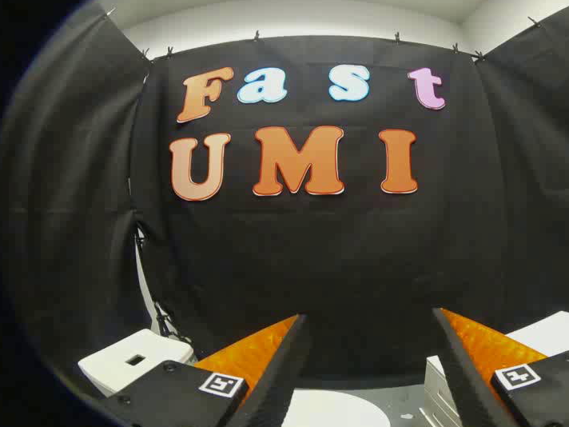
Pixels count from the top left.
> What's the range from the camera to pixel [157, 219], in m?
~1.368 m
> Which of pixel [512, 172] and pixel [279, 46] is at the front, depth-wise?
pixel [512, 172]
> Based on this photo, what's the distance between pixel [157, 219] and pixel [279, 46], in m?
~1.296 m
> For pixel [517, 95] and pixel [181, 349], whose distance to the camera is larger?
pixel [517, 95]
> Pixel [555, 108]: less than 0.31 m from camera?
no
> Say the depth of pixel [419, 282]. I need it in m.
~1.061 m
